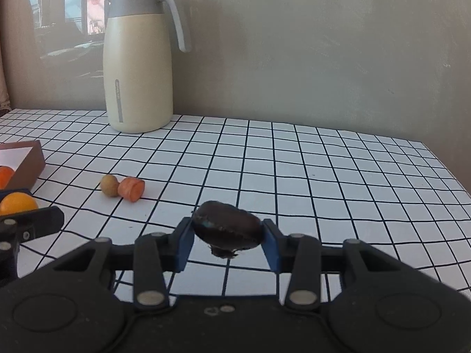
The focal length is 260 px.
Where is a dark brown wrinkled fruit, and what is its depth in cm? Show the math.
Pixel: (228, 227)
Edge pixels: (206, 201), (247, 249)
Apparent size = √((247 - 206)² + (249 - 201)²) = 63 px
True size ≈ 3.3 cm
Depth = focal length · true size / apparent size = 260 · 3.3 / 63 = 13.6 cm
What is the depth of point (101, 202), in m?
0.290
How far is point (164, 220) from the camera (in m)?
0.273
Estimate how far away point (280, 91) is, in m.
0.515
